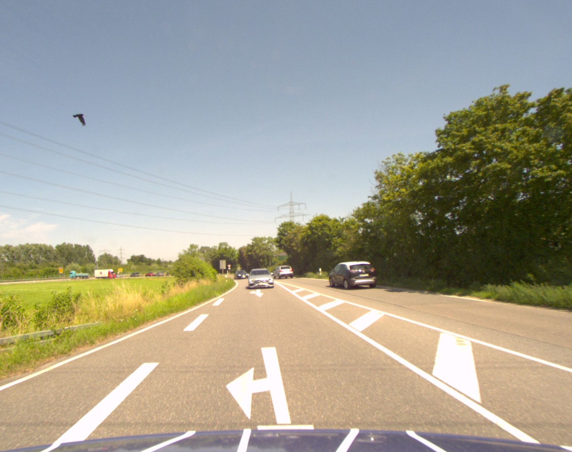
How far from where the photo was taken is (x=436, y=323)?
877 centimetres

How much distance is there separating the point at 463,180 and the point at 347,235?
18063 mm

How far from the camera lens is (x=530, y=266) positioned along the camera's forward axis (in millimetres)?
13331

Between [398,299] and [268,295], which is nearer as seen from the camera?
[398,299]

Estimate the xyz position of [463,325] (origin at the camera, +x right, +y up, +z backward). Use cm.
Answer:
(452, -262, -857)

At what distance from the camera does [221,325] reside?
28.9 feet

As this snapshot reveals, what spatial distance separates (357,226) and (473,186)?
13.9m

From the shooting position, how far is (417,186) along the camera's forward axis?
63.5 feet

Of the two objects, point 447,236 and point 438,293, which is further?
point 447,236

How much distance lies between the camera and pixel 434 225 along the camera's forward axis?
18.6 metres

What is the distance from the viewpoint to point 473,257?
1579cm

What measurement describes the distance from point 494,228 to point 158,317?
14075 mm

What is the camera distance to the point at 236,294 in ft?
62.7

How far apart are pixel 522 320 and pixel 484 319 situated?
0.82m

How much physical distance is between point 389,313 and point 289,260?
43.3 meters

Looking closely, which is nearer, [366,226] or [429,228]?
[429,228]

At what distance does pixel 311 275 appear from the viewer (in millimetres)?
35221

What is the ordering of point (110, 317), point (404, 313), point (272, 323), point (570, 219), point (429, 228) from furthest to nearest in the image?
1. point (429, 228)
2. point (570, 219)
3. point (404, 313)
4. point (272, 323)
5. point (110, 317)

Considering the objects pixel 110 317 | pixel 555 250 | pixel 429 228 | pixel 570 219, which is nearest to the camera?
pixel 110 317

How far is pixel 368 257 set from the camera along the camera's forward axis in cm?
2657

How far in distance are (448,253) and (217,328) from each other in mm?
14059

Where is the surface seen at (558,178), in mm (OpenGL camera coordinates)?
(8573, 1369, -11617)

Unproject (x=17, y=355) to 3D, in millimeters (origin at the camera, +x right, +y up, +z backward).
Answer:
(-4445, -2113, -4503)
